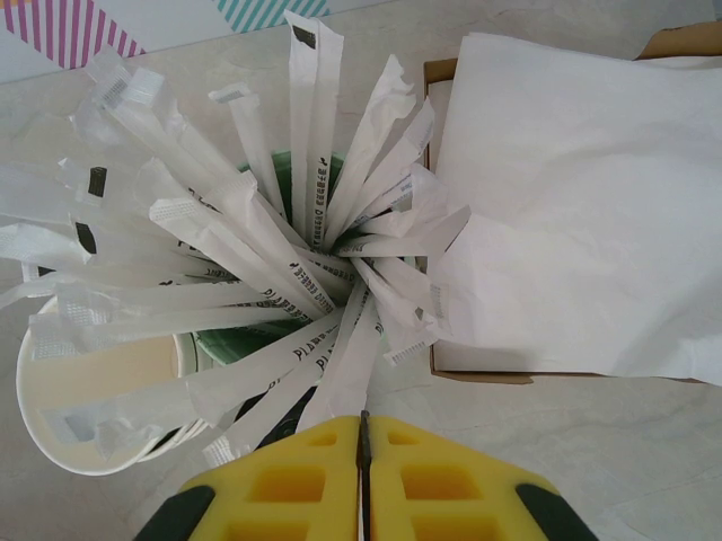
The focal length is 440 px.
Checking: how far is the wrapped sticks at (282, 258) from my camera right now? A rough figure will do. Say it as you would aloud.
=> One hundred fifty millimetres.
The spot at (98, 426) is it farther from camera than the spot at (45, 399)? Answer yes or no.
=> No.
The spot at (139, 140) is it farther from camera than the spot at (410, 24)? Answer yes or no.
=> No.
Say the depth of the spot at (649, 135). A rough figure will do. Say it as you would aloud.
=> Two hundred seventy-four millimetres.
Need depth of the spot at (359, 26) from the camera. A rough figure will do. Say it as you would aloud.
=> Three hundred seventy millimetres.
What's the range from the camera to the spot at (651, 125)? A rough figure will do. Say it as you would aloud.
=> Two hundred seventy-five millimetres.
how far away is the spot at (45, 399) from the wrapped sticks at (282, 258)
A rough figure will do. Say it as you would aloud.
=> One hundred fifty-one millimetres.
